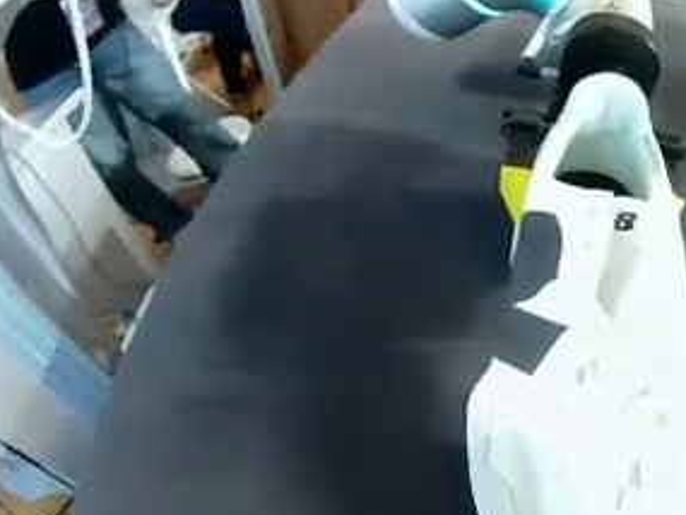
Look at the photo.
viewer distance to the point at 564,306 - 196 millimetres
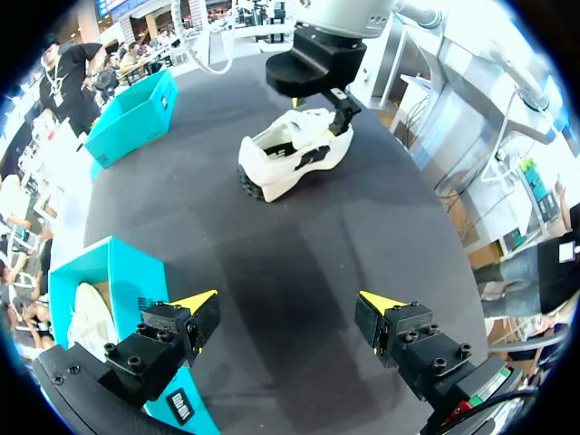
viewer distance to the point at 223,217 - 349 millimetres
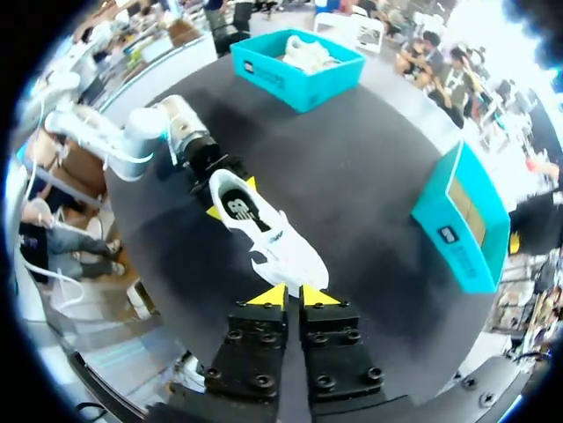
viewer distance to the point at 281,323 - 77 millimetres
